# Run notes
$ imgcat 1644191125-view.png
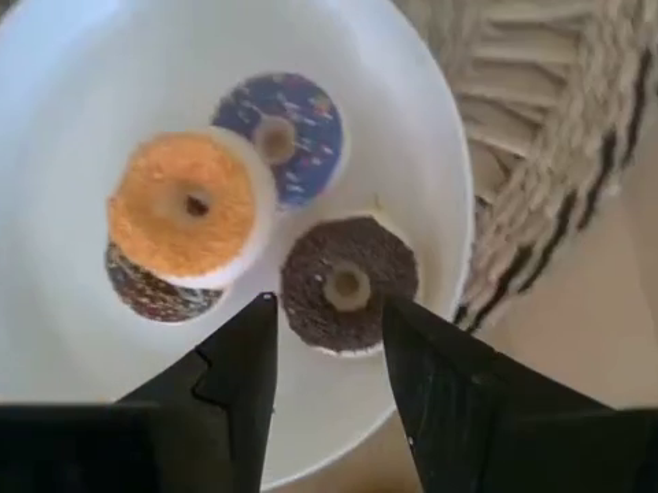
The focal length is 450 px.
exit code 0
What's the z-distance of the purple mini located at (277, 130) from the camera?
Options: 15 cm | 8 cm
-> 15 cm
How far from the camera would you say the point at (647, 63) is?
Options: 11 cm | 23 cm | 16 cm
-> 16 cm
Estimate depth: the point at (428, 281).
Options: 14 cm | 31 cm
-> 14 cm
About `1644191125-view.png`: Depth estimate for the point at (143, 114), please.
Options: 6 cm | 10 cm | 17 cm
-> 17 cm
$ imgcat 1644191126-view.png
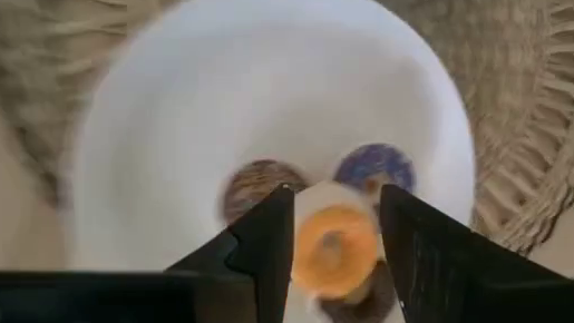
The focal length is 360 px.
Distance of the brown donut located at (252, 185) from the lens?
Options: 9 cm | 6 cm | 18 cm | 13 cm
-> 18 cm
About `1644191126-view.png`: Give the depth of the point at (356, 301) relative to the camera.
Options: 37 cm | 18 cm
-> 18 cm
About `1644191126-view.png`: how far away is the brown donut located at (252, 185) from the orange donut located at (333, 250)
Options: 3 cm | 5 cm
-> 5 cm
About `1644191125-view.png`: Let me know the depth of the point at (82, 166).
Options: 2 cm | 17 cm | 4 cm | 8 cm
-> 17 cm
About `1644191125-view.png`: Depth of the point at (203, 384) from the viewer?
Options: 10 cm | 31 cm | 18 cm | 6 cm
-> 6 cm
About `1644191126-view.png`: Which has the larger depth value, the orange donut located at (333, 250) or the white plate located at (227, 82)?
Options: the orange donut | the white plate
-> the white plate
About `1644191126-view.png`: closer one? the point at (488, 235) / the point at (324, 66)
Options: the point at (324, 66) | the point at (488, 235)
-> the point at (324, 66)
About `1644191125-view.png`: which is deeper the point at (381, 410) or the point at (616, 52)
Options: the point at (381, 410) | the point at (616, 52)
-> the point at (616, 52)
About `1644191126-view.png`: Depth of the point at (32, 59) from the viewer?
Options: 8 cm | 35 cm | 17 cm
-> 17 cm
